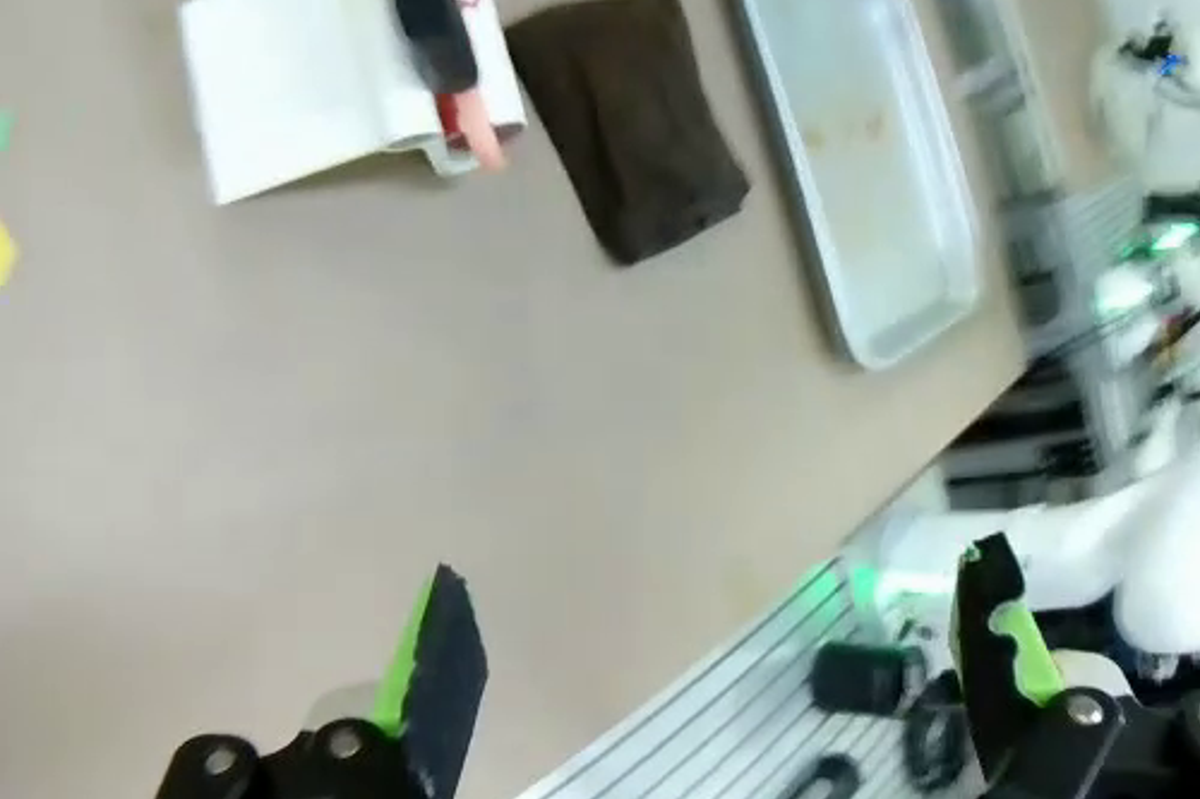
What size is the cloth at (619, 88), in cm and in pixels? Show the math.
True span ~ 17.0 cm
Edge pixels: (585, 4), (682, 241)
Span in the image = sqrt((682 - 585)**2 + (241 - 4)**2) = 256 px
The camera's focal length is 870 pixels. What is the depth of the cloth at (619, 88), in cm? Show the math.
Distance from the camera = focal length * true span / span in the image = 870 * 17.0 / 256 = 57.8 cm
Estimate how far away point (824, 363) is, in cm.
68.2
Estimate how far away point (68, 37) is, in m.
0.321
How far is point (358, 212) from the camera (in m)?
0.419
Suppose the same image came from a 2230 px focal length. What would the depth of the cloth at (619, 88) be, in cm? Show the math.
Distance from the camera = focal length * true span / span in the image = 2230 * 17.0 / 256 = 148.1 cm
